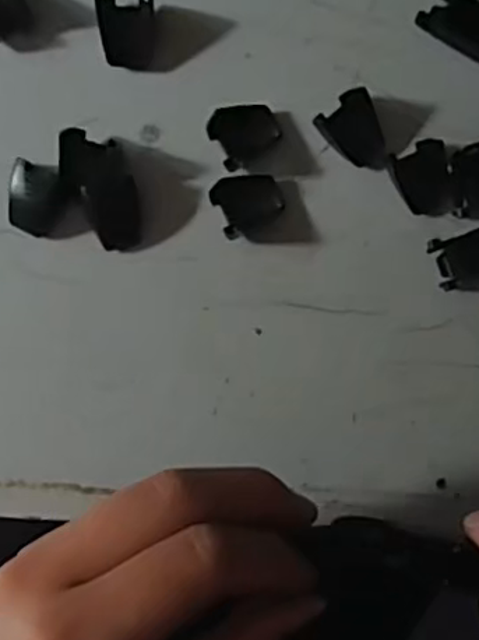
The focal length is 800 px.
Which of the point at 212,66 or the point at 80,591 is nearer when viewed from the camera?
the point at 80,591

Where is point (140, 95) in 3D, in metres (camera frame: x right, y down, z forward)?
(-0.034, -0.076, 0.291)

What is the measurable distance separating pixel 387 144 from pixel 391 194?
0.02m

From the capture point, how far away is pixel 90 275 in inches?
11.13

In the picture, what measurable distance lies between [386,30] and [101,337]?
149 millimetres

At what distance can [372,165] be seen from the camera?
29.0 centimetres

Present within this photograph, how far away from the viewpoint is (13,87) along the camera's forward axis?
0.29 meters

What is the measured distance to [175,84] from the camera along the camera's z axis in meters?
0.29

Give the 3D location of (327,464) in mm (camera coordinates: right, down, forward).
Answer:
(31, 52, 280)

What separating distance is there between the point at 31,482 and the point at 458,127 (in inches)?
7.70

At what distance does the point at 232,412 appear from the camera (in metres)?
0.28

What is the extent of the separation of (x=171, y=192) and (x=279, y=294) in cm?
5.1

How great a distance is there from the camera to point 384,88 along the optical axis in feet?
0.97

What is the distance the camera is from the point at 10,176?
0.28 m

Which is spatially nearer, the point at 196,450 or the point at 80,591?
the point at 80,591

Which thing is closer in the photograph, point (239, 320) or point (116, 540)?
point (116, 540)

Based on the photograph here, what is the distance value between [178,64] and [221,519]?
0.17 meters

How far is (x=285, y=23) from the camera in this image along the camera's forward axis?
0.30 m

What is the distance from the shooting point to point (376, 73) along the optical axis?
29.7 centimetres

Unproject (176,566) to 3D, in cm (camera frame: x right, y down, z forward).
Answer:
(-1.5, 5.8, 18.4)

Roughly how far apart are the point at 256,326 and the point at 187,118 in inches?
2.98
